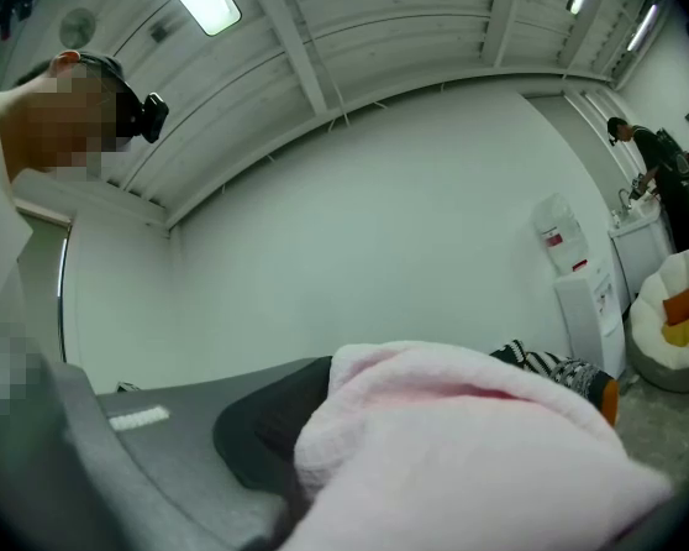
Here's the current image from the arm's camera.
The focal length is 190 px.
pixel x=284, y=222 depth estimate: 138.5 centimetres
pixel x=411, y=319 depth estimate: 109.9 centimetres
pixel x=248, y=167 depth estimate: 157.7 centimetres
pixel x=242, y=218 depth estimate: 149.4 centimetres
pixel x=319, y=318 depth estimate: 122.6 centimetres
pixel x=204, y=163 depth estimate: 130.9 centimetres
